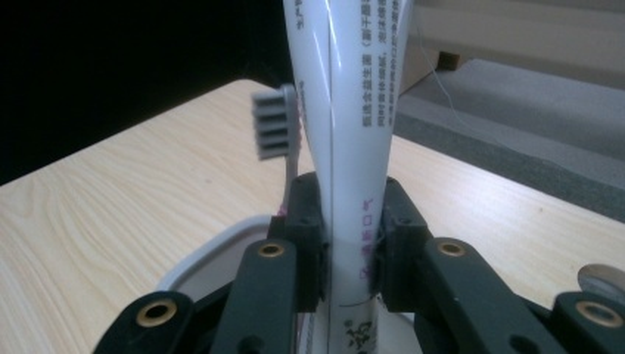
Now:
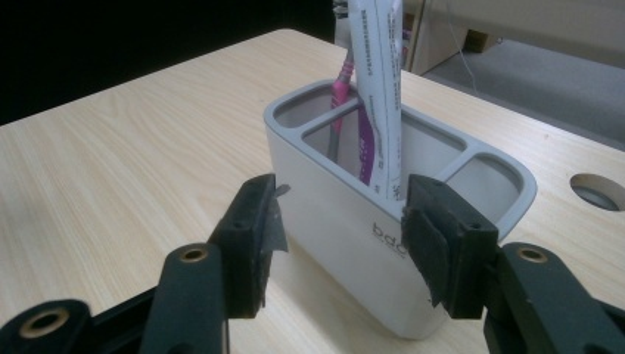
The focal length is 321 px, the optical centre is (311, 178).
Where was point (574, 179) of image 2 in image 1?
[582, 270]
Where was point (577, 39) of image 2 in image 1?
[547, 57]
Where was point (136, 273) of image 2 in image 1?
out of view
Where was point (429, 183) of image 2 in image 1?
on the gripper
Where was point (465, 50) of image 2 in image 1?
[438, 69]
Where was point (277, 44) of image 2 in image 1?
[232, 101]
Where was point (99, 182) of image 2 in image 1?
out of view
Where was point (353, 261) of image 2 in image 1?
out of view
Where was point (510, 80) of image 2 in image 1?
[486, 97]
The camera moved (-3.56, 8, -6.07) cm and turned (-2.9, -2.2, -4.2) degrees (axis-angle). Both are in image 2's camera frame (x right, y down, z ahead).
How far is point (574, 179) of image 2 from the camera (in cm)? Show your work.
Match in image 1: (582, 270)
Lens distortion: small
Without the rotation = (582, 270) rotated by (2.9, 2.2, 4.2) degrees = (592, 276)
Parallax in y = 276 − 179 = 97 px
Pixels from centre = 276 − 178 = 98 px
Depth = (focal length × move down − pixels from centre × move ahead) ÷ parallax = (321 × 8 − 98 × (-6.07)) ÷ 97 = (2568 − (-594.86)) ÷ 97 = 3162.86 ÷ 97 = 32.6 cm
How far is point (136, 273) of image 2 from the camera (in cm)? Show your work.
Match in image 1: out of view, so can't triangulate
Estimated depth ≈ 25.0 cm
